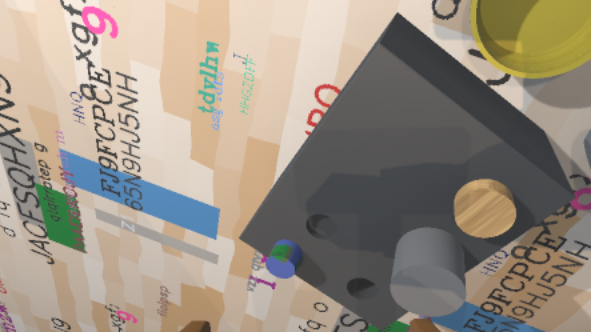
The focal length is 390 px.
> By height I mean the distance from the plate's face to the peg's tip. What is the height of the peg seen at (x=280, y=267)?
0.6 inches.
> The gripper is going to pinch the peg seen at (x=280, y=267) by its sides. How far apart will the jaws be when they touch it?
0.7 inches.
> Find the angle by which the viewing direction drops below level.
55 degrees.
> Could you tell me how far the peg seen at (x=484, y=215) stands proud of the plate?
0.4 inches.
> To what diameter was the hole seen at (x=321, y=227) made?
0.7 inches.
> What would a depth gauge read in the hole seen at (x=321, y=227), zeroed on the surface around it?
0.2 inches.
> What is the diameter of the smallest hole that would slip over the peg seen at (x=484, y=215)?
1.1 inches.
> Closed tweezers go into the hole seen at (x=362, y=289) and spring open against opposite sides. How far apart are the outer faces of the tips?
0.8 inches.
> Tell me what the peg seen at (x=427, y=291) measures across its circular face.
1.4 inches.
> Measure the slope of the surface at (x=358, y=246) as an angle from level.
0 degrees.
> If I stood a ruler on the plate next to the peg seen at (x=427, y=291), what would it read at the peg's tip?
1.1 inches.
